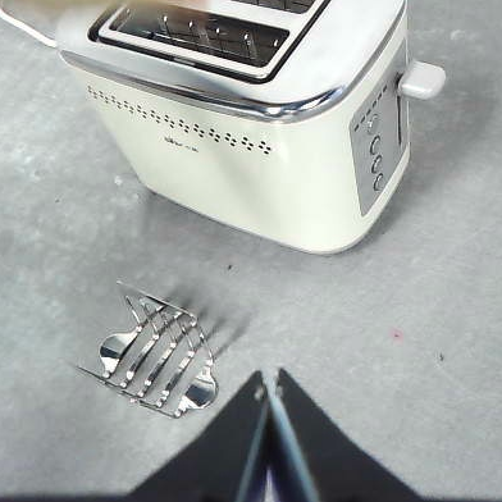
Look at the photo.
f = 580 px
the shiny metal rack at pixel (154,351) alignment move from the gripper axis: 9.7cm left, 16.3cm down.
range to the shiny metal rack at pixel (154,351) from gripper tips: 37.3cm.
